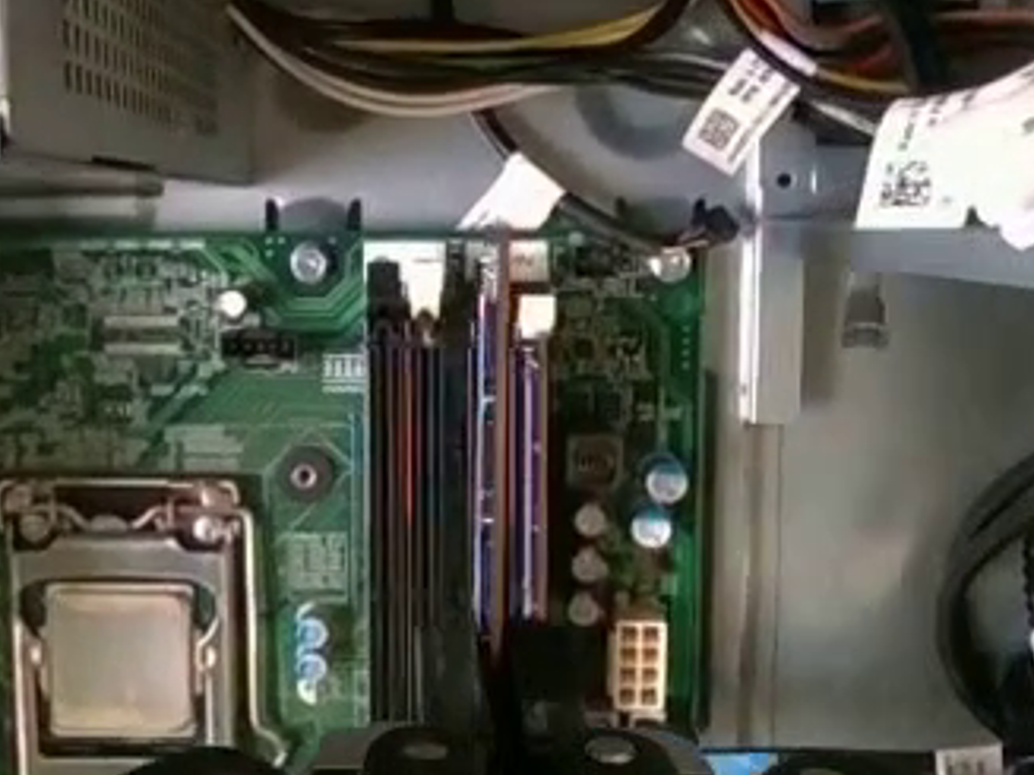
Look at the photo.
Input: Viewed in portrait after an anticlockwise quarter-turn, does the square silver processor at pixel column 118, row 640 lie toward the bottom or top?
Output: Bottom
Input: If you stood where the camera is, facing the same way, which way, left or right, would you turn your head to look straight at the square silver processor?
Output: Left
